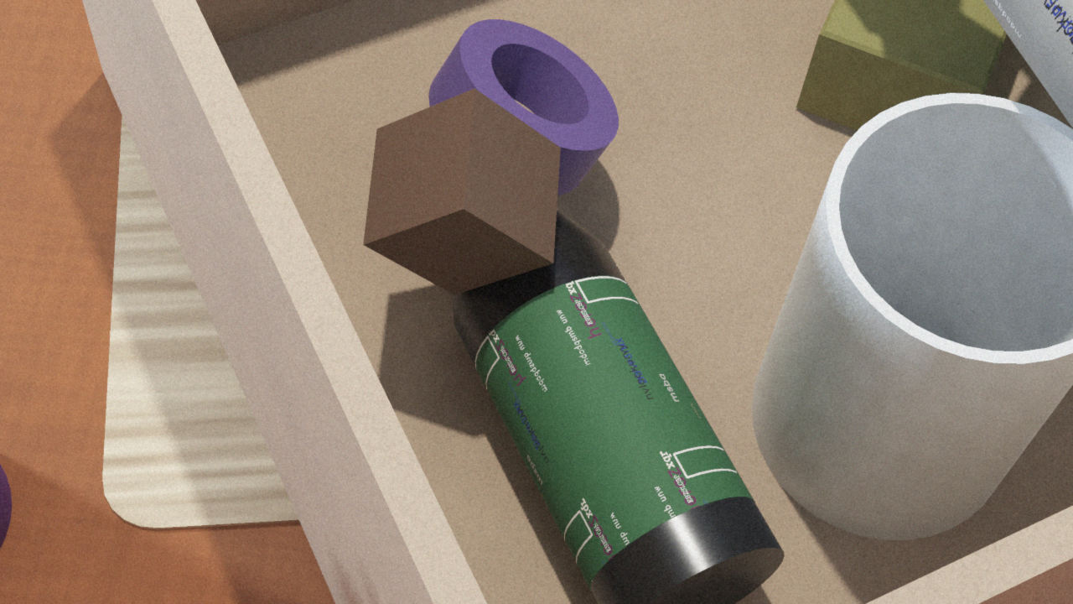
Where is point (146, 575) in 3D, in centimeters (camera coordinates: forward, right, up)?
(43.8, -10.5, -7.4)

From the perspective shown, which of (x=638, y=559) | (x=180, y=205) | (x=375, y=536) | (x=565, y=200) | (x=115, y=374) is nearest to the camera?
(x=375, y=536)

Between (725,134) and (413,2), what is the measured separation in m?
0.113

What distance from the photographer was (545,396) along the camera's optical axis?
16.48 inches

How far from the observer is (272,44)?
525 mm

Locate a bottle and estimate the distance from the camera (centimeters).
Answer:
(614, 433), 40.8 centimeters

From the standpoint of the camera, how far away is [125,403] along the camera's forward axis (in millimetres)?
461

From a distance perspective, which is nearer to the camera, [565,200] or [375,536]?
[375,536]

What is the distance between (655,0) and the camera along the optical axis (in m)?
0.542

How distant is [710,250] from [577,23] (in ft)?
0.313

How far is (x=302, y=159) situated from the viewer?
1.649 feet

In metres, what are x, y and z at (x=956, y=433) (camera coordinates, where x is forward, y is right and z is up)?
(0.390, 0.101, -0.032)

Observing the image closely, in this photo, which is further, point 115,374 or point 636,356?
point 115,374

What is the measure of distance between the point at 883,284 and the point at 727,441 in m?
0.065

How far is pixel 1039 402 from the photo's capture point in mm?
382

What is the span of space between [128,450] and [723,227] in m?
0.189

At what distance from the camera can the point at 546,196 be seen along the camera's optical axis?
42.4 centimetres

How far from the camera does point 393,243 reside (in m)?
0.415
